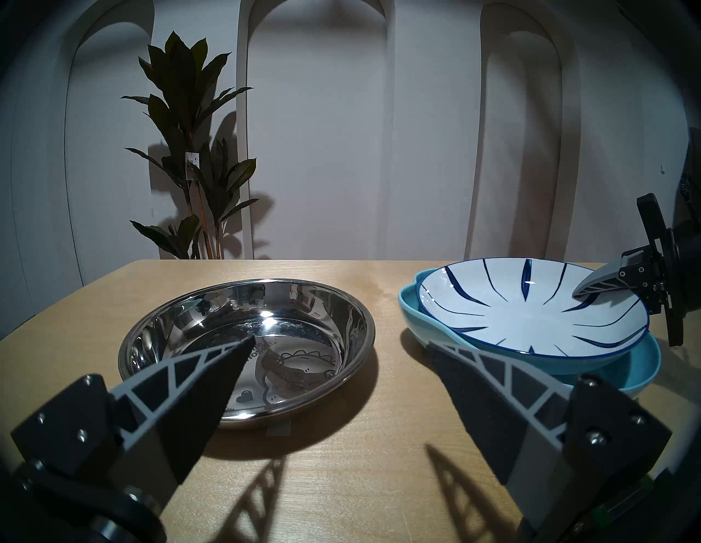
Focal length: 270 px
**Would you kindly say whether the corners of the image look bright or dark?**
Dark, especially the upper corners

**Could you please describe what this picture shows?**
A gripper's two fingers reach over a wooden table holding a shiny metal bowl and a white dish with blue stripes resting on a light blue dish, with another gripper at the right and a plant by a pale arched wall behind.

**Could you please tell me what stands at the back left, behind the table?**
A leafy, dark green plant

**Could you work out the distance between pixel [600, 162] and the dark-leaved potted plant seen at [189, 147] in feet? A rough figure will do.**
It's about 8 feet.

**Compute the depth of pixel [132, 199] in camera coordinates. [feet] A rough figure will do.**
Around 5 feet.

